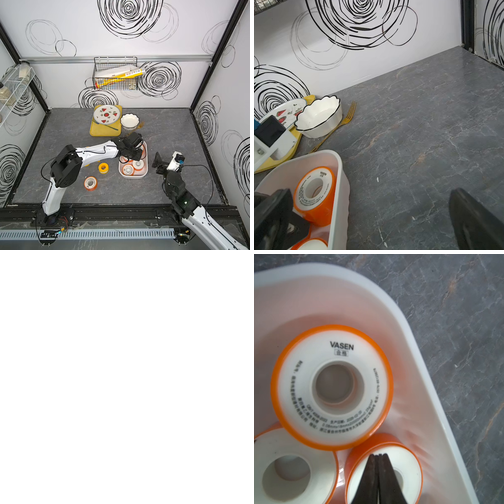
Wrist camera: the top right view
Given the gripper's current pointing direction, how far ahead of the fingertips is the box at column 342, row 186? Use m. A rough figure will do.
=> 0.11
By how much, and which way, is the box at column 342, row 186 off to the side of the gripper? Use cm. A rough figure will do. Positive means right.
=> -4
